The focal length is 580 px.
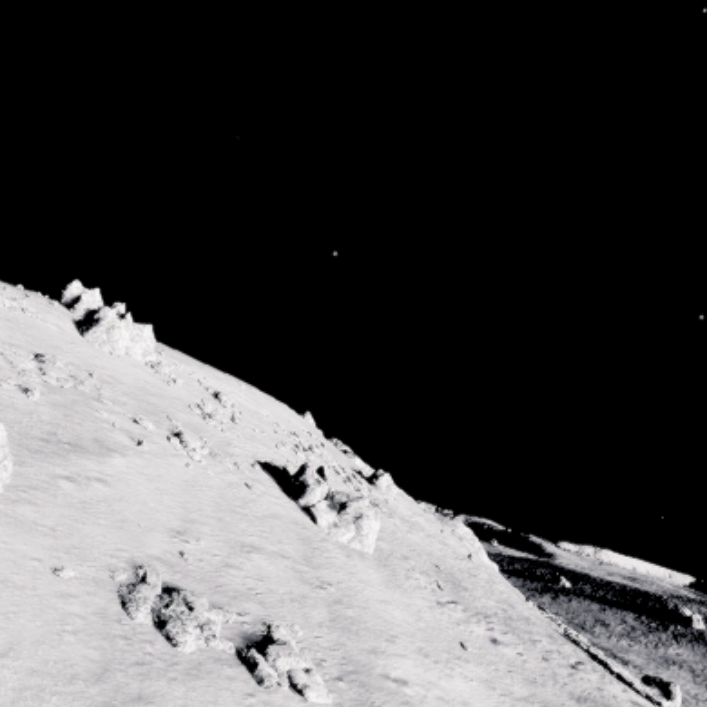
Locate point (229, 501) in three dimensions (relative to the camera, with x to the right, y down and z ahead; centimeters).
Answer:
(-657, 766, 2957)

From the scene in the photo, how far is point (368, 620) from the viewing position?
84.5 feet

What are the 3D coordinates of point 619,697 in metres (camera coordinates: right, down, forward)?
(13.53, 18.06, 33.80)

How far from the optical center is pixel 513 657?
106 ft

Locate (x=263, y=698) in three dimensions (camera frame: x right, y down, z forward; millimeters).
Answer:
(-2543, 9353, 15864)

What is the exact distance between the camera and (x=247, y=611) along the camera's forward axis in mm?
20067

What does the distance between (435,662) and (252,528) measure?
9.62 m

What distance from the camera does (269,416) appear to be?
58.9 meters

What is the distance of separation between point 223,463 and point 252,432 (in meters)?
12.4

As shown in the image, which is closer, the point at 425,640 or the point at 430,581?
the point at 425,640

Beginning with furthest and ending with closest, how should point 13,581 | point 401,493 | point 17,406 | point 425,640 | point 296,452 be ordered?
1. point 401,493
2. point 296,452
3. point 425,640
4. point 17,406
5. point 13,581

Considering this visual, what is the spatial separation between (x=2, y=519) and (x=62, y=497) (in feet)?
11.2

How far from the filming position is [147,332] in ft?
153

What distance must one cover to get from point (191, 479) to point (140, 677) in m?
15.8

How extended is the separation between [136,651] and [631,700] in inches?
1181

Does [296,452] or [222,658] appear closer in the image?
[222,658]

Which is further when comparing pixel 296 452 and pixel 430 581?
pixel 296 452

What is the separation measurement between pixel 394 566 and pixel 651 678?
32259 millimetres

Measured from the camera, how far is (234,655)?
17.0 meters

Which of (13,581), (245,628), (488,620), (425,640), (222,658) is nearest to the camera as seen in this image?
(13,581)

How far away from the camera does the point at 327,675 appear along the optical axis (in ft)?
63.0

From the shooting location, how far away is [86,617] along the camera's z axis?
1464cm

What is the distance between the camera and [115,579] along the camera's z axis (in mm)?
16949
